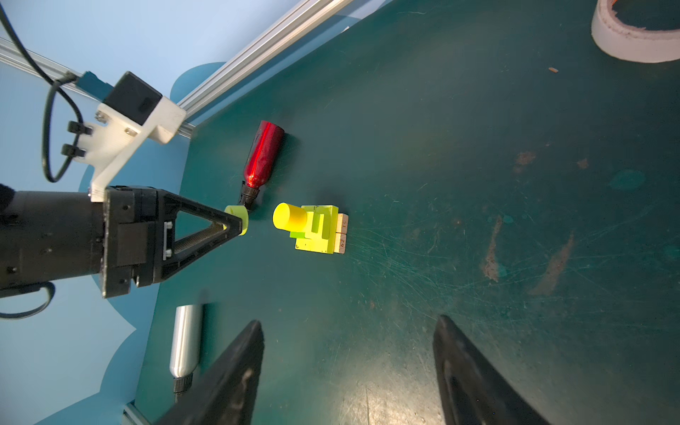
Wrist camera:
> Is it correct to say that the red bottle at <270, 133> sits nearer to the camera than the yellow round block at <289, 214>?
No.
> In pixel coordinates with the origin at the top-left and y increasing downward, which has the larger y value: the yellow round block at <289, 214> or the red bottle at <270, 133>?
The yellow round block.
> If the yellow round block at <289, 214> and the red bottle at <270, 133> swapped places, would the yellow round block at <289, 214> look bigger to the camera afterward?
No.
